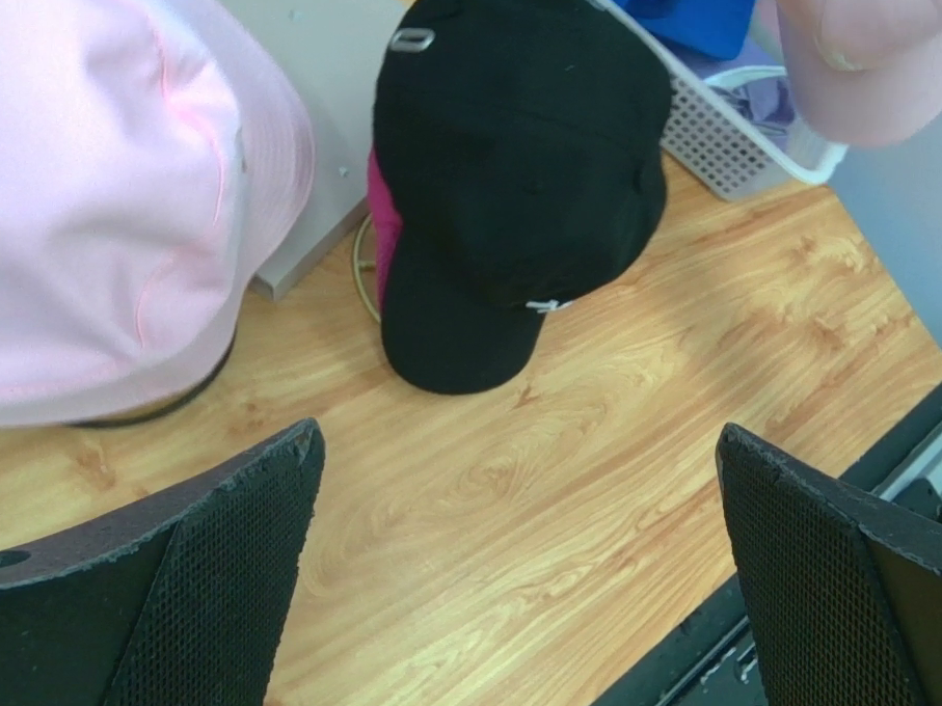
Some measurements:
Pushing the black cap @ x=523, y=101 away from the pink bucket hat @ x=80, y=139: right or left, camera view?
Right
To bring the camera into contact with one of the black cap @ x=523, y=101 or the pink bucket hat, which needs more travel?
The black cap
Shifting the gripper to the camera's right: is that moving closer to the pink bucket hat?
No
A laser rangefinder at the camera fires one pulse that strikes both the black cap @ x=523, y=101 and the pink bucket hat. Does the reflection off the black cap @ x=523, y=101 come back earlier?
No
